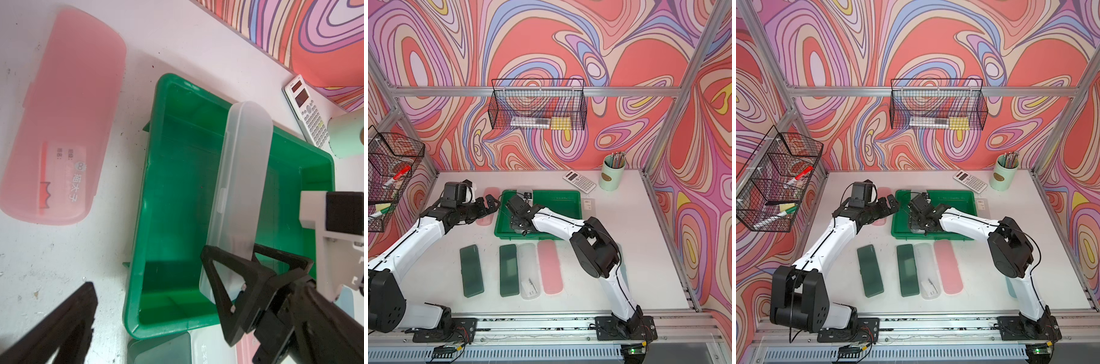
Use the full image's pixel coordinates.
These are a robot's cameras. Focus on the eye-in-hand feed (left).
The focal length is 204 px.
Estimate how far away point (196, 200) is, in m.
0.29
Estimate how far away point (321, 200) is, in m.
0.19
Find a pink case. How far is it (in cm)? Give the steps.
Pixel: (62, 120)
Opposite edges: (38, 223), (97, 19)
Span in the image = √((97 − 38)² + (223 − 19)²) = 212 px
Real span ≈ 21.9 cm
Distance = focal length × real span / span in the image = 204 × 21.9 / 212 = 21.1 cm
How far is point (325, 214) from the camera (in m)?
0.19
